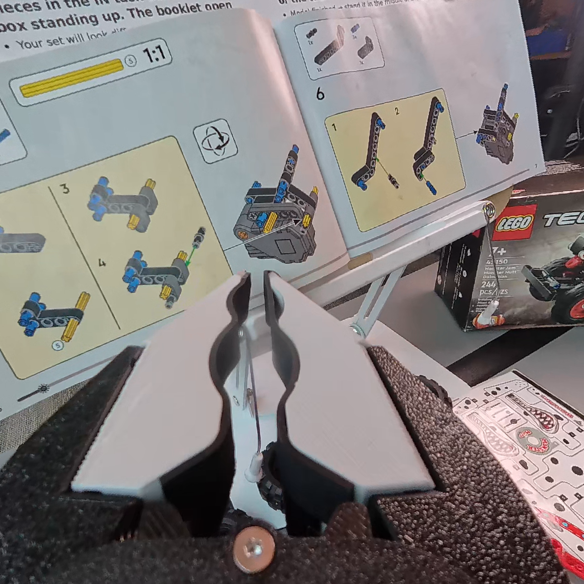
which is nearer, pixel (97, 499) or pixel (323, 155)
Pixel (97, 499).
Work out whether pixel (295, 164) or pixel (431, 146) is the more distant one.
Pixel (431, 146).
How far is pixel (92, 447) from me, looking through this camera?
0.065 metres.
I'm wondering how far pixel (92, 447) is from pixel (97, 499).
0.011 metres.
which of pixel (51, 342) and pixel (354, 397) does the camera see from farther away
Pixel (51, 342).
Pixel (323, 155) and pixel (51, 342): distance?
0.162 metres.
